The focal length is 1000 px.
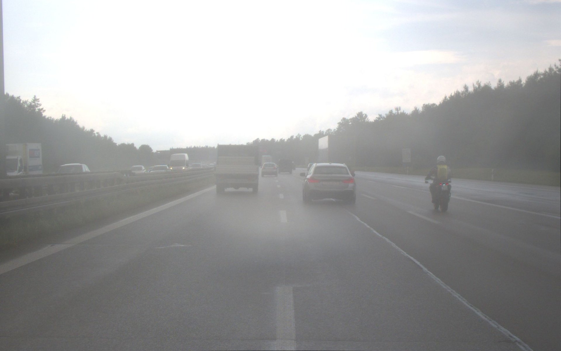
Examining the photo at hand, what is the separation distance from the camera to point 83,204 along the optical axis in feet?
78.4

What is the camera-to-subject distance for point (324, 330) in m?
9.24

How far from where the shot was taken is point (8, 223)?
2056cm

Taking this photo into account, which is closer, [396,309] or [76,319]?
[76,319]

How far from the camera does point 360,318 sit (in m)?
10.0

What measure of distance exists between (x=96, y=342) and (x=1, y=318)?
1.63m

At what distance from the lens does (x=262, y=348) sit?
325 inches

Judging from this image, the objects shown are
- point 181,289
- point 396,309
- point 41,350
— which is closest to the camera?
point 41,350

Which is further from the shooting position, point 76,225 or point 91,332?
point 76,225

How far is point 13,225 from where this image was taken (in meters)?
20.3

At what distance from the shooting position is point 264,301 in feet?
36.9

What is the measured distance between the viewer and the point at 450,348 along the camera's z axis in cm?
828

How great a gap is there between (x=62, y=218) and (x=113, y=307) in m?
13.3

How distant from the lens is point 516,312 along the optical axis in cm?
1041

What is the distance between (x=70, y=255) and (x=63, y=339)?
812 cm

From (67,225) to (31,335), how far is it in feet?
42.4

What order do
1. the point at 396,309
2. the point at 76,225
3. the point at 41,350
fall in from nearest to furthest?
the point at 41,350 < the point at 396,309 < the point at 76,225

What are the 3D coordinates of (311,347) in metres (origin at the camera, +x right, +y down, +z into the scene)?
(0.27, 1.46, 8.41)

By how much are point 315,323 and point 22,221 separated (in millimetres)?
12684

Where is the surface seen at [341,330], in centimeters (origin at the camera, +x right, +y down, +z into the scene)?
(59, 149, 951)

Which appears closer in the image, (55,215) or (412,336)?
(412,336)

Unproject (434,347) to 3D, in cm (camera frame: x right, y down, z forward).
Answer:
(131, 147, 844)

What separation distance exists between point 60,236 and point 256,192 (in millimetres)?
25719
